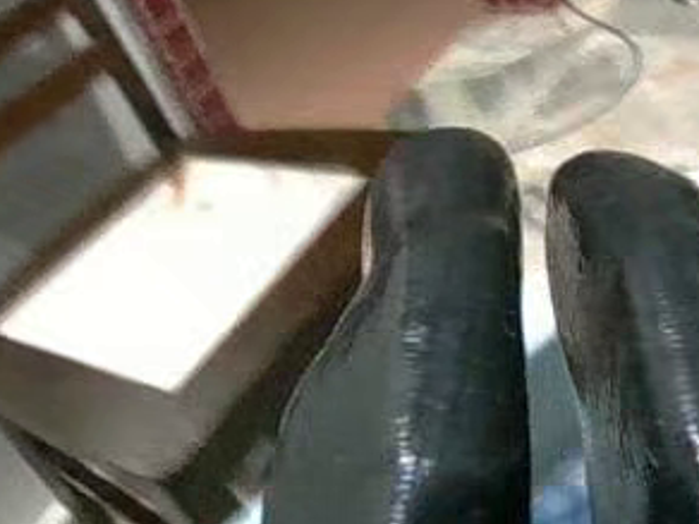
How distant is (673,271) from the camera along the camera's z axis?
0.069 metres

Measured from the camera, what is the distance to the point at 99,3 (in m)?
1.078

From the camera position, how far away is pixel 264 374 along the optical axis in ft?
2.530

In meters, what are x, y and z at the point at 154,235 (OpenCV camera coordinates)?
(-0.190, -0.029, 0.993)

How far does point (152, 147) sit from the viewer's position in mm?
1247

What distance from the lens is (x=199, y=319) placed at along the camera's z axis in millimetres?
862

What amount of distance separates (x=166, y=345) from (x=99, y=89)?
1.492 ft

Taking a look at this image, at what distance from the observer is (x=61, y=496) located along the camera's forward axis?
113.5 centimetres

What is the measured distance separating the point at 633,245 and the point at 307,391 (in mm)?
27

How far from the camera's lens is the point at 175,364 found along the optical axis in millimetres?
829

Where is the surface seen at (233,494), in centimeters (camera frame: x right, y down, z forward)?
(-8.3, 17.0, 76.4)

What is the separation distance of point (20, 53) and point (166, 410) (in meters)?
0.517

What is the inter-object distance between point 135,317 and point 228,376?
0.519 feet

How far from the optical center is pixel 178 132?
1261 mm

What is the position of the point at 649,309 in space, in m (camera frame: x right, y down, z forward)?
(0.021, 0.003, 0.066)

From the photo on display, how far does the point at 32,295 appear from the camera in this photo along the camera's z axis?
0.990 meters
